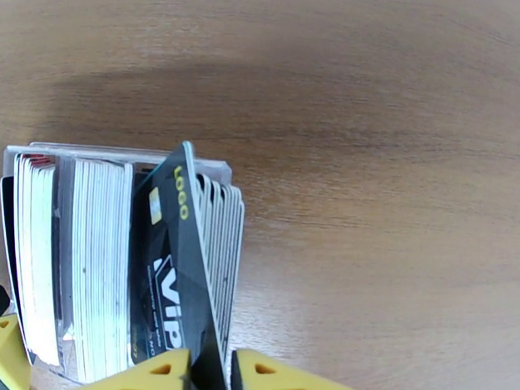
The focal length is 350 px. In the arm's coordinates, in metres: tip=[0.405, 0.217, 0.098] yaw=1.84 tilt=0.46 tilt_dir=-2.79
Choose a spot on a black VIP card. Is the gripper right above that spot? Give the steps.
Black VIP card: pixel (169, 289)
Going straight down, the gripper lands at: (234, 350)
Error right in the image ~ -0.018 m
Error up in the image ~ 0.016 m
Image right, in the arm's axes = (cos(yaw), sin(yaw)) = (cos(1.84), sin(1.84)) = (-0.266, 0.964)
Image up, in the arm's axes = (-sin(yaw), cos(yaw)) = (-0.964, -0.266)
Move = error right * image right + error up * image up = -0.018 * (-0.266, 0.964) + 0.016 * (-0.964, -0.266) = (-0.011, -0.022) m
Goal = tip + move = (0.405, 0.217) + (-0.011, -0.022) = (0.394, 0.195) m
Distance to move = sqrt((-0.011)**2 + (-0.022)**2) = 0.025 m
Lined up (within 0.02 m)? 0.025 >= 0.02, so no
